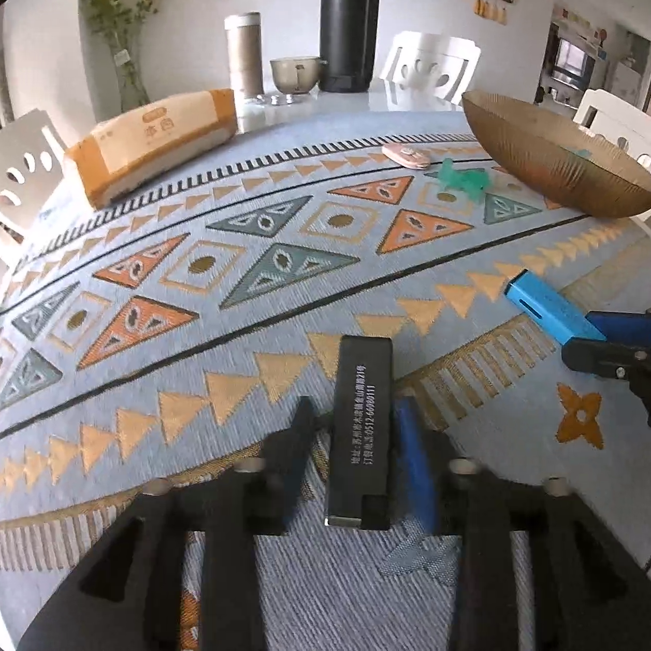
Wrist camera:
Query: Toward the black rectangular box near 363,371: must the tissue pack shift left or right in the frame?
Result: Right
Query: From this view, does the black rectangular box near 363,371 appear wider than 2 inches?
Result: No
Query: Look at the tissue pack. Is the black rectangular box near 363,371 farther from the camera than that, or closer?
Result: Closer
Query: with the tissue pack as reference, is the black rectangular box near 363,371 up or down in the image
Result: Down
